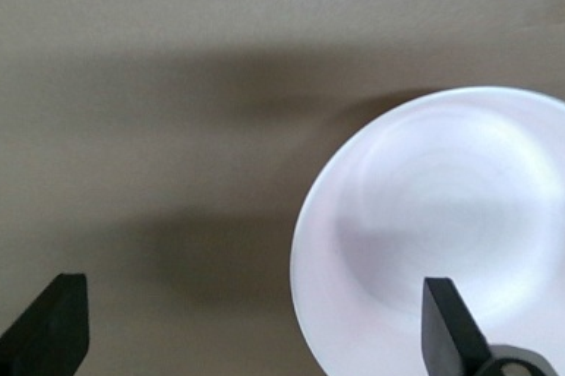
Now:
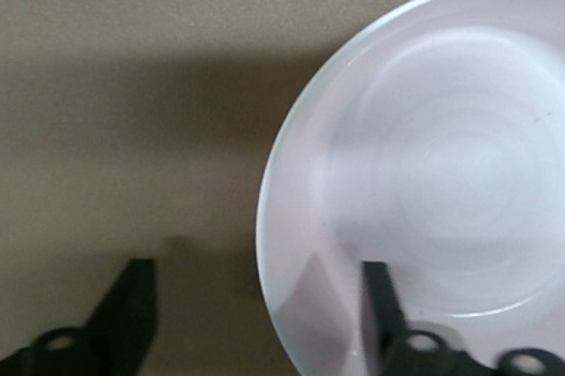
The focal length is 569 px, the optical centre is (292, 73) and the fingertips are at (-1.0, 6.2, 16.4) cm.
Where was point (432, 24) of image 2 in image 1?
[425, 105]
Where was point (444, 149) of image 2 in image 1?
[431, 193]
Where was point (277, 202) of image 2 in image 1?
[308, 224]
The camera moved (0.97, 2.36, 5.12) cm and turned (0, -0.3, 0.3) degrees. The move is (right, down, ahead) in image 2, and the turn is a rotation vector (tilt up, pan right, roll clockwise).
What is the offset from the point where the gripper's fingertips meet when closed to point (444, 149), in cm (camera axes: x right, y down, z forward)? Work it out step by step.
Same point in image 1: (431, 193)
Lens distortion: small
With the camera's turn undone = (431, 193) rotated by (0, 0.3, -0.3) degrees = (435, 192)
Parallax in y = 192 - 149 = 43 px
Pixels from centre = 192 - 73 = 119 px
Depth = (focal length * move down - pixels from centre * move ahead) / parallax = (569 * 2.36 - 119 * 5.12) / 43 = (1342.84 - 609.28) / 43 = 733.56 / 43 = 17.1 cm
Right of the camera = (x - centre x) * depth / focal length = (444 - 292) * 17.1 / 569 = 4.6 cm
Down from the camera = (y - centre y) * depth / focal length = (149 - 73) * 17.1 / 569 = 2.3 cm
From the fingertips = (right, down, depth) - fingertips = (4.6, 2.3, 17.1) - (-1.0, 6.2, 16.4) = (5.6, -3.9, 0.7) cm
Between the fingers? no
